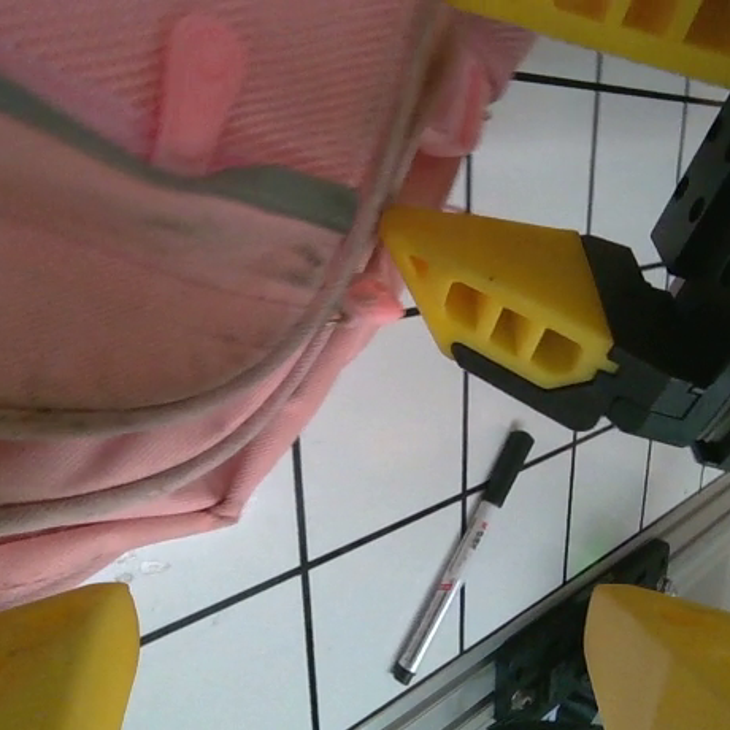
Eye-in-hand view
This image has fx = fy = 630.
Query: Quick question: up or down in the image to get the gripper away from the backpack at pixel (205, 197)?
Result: down
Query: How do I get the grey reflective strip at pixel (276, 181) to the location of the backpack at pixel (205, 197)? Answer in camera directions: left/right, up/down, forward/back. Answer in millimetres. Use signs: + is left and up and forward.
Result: [14, -5, -6]
